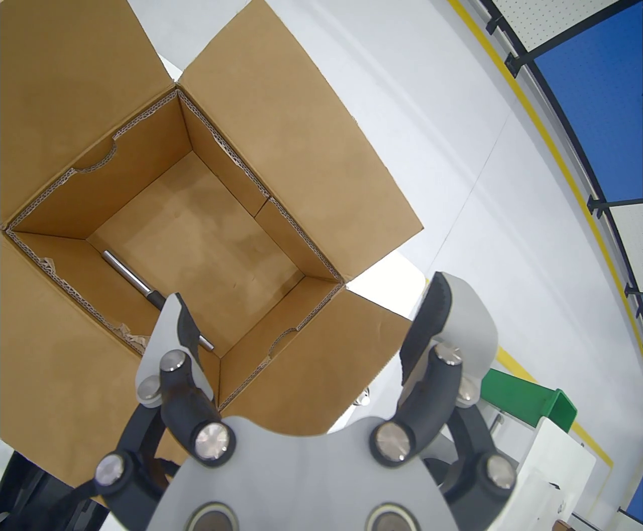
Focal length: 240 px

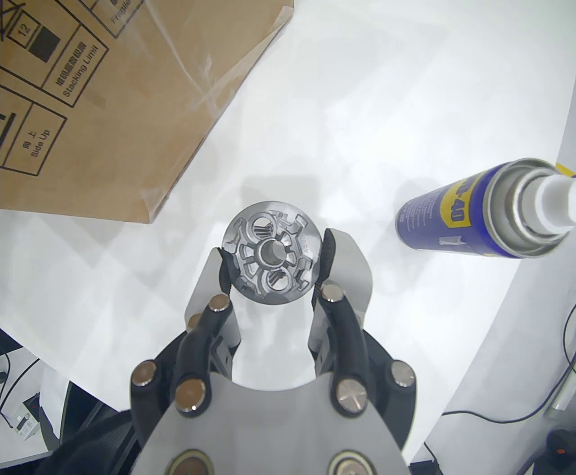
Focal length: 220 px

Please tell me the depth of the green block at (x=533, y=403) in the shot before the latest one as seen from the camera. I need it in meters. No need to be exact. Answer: 1.2 meters
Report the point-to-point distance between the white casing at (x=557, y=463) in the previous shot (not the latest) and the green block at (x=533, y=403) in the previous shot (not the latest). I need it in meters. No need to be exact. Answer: 0.3 meters
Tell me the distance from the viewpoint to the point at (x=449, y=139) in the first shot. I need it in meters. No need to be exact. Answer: 1.4 meters
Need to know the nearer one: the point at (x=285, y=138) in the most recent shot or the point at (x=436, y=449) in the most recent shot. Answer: The point at (x=285, y=138) in the most recent shot
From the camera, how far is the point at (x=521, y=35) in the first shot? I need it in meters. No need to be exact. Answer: 1.3 meters
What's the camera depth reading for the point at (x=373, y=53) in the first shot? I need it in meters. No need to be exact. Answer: 1.2 meters
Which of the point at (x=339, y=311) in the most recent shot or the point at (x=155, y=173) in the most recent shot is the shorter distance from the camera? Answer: The point at (x=339, y=311) in the most recent shot
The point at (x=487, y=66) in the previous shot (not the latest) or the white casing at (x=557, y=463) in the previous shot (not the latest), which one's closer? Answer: The white casing at (x=557, y=463) in the previous shot (not the latest)
